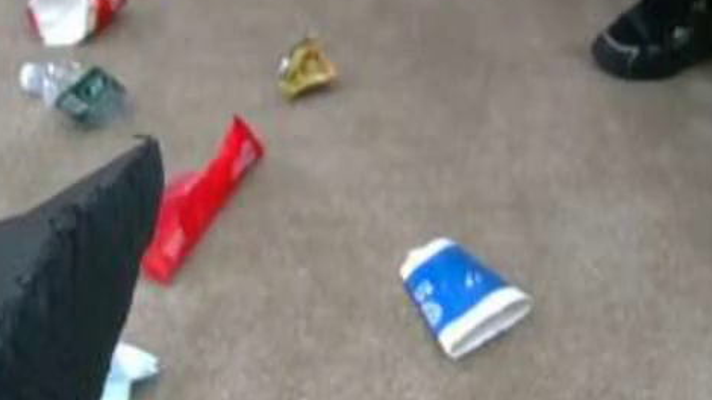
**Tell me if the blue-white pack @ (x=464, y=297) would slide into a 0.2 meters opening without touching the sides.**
yes

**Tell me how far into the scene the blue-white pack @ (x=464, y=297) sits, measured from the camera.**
0.767 meters

